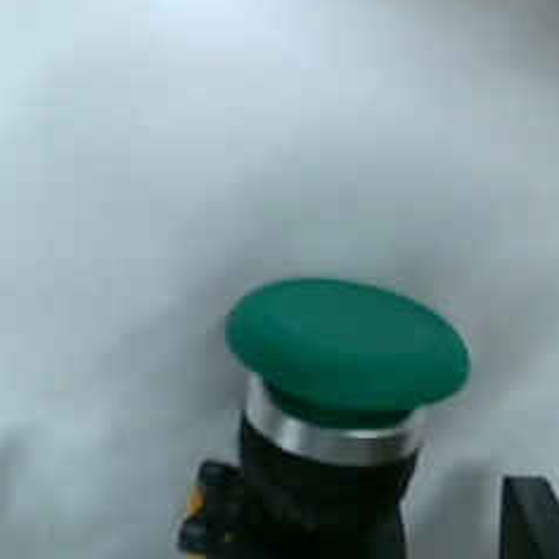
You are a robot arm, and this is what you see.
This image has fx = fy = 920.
<question>The green-capped button — how long is it? (Unit: m)</question>
<answer>0.037</answer>
<question>Estimate depth: the green-capped button. (Unit: m)</question>
<answer>0.143</answer>
